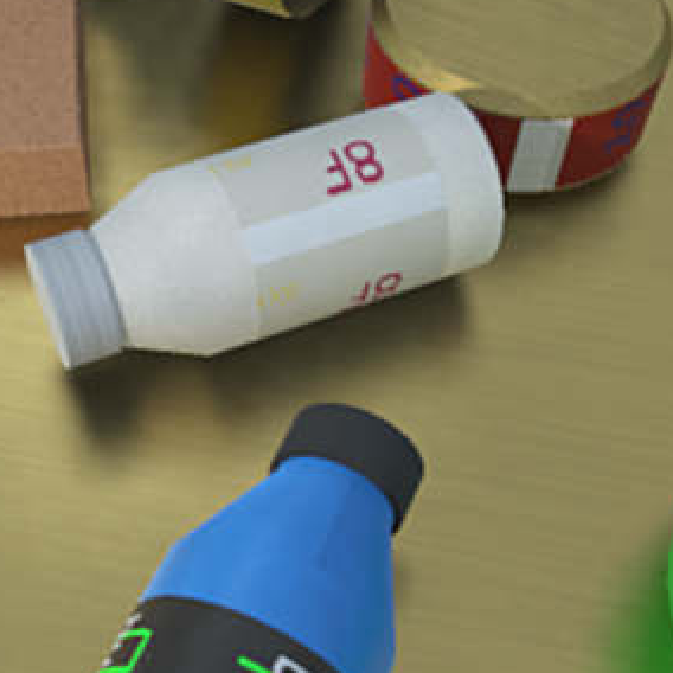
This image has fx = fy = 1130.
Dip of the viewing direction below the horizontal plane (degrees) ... 51
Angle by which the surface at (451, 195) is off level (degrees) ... 49
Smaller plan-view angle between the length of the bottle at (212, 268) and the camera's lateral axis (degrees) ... 26
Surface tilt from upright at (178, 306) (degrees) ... 20
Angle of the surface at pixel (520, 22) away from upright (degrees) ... 90
